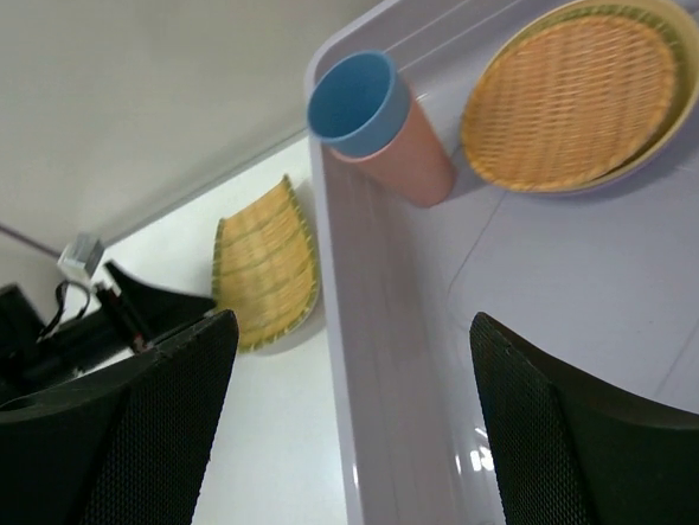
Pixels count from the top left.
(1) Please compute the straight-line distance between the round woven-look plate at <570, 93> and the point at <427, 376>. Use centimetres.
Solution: 28.9 centimetres
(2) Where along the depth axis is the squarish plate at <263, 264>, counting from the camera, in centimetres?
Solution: 60.3 centimetres
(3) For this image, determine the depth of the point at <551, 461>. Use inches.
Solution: 3.2 inches
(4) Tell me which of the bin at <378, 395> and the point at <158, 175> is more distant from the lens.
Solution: The point at <158, 175>
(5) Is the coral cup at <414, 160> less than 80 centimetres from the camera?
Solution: Yes
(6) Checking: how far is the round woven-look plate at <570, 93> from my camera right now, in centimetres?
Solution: 40.9 centimetres
